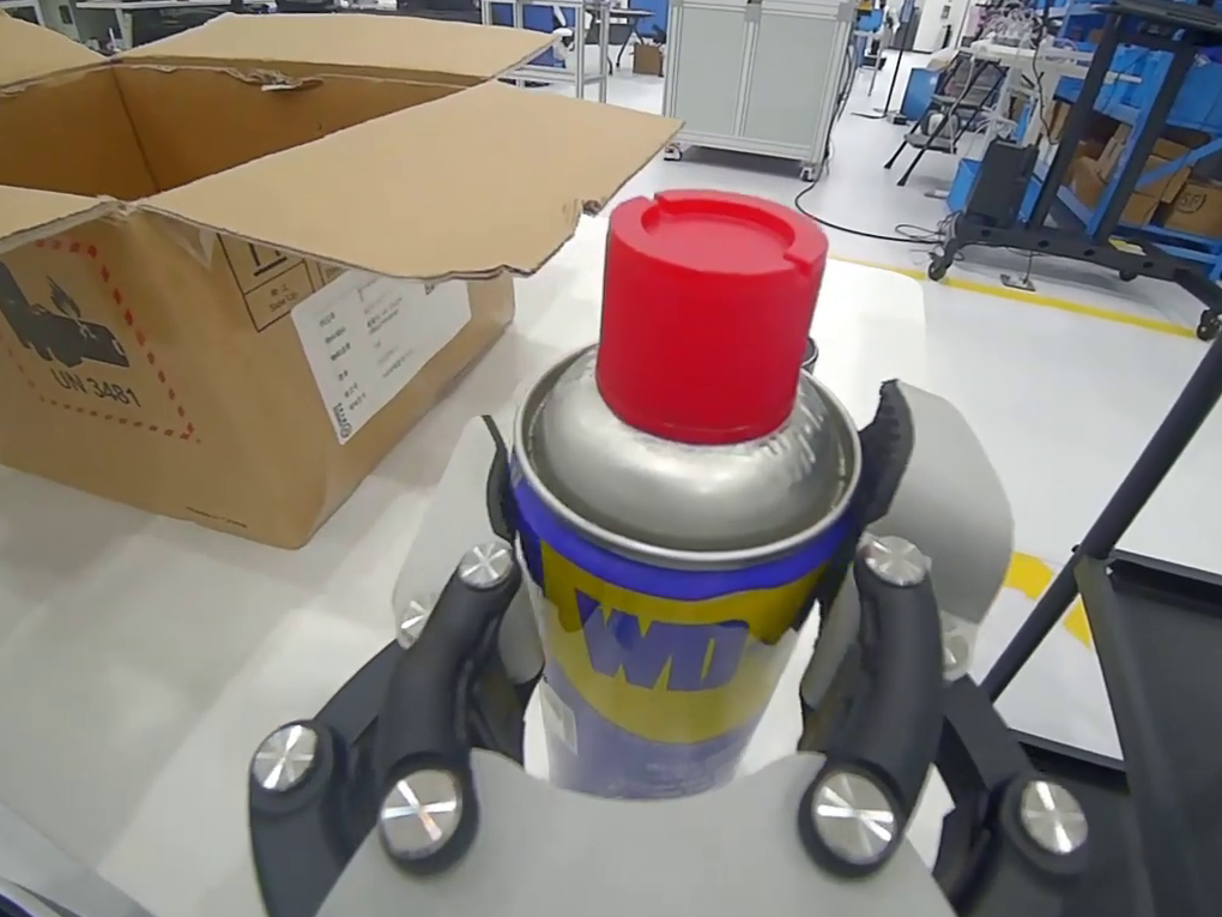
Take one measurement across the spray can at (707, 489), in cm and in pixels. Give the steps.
True size: about 5.8 cm
Endpoints: (515, 515), (860, 469)
Size in pixels = sqrt((860 - 515)^2 + (515 - 469)^2) = 348 px
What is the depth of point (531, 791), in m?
0.059
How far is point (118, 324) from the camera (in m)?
0.191
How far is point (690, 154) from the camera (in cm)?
359.3
